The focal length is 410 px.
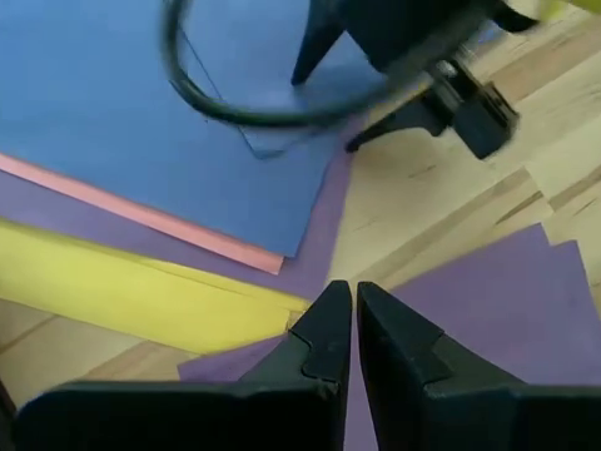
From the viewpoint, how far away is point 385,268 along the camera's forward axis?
0.962ft

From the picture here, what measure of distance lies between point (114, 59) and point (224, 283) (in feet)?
0.59

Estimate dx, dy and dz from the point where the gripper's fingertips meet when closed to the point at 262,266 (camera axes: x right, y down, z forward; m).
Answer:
(-0.040, 0.009, 0.178)

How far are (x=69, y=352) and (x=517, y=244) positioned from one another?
12.95 inches

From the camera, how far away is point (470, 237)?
0.30m

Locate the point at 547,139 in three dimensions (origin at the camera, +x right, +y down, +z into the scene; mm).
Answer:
(195, -68, 313)

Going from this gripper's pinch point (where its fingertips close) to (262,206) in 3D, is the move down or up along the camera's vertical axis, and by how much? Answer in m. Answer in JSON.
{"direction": "up", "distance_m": 0.034}

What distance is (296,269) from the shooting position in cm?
28.9

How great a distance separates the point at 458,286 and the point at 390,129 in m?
0.12

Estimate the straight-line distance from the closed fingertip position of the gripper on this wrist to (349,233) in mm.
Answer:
188

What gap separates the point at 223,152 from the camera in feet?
0.96

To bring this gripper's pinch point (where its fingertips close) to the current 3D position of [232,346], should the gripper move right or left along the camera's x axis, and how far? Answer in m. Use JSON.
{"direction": "left", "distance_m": 0.060}

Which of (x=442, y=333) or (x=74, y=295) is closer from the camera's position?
(x=442, y=333)

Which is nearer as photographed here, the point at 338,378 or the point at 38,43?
the point at 338,378

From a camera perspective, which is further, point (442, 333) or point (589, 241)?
point (589, 241)

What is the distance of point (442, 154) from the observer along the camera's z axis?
30.6 centimetres

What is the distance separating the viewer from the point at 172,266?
28.4 cm

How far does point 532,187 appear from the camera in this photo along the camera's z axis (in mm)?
308

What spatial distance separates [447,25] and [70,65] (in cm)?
26.1

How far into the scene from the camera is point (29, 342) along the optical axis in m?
0.27

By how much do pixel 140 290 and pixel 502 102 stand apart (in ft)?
0.85

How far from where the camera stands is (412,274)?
29.4 cm

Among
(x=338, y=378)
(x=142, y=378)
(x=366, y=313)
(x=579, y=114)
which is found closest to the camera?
(x=338, y=378)

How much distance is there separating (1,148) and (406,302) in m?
0.30

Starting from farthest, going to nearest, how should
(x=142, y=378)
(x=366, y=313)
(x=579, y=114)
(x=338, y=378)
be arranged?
(x=579, y=114), (x=142, y=378), (x=366, y=313), (x=338, y=378)

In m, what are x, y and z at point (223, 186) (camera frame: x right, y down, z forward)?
(-0.055, -0.028, 0.292)

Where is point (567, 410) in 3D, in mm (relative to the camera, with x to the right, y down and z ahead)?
(23, 16, 34)
